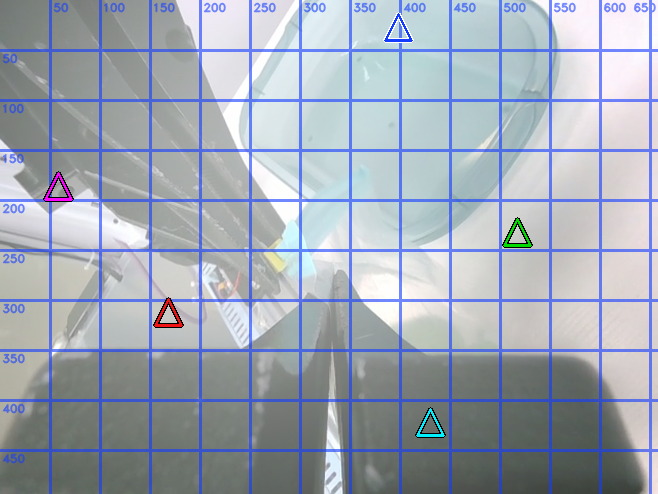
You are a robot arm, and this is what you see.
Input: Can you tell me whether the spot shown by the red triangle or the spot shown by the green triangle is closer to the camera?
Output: spot shown by the green triangle
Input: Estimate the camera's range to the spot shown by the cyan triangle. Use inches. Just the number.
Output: 1.2
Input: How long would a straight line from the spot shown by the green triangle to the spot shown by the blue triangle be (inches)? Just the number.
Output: 12.3
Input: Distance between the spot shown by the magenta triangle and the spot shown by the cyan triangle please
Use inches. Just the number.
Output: 6.5
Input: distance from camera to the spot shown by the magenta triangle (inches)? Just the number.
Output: 5.9
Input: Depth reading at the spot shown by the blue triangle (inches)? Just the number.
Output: 20.1
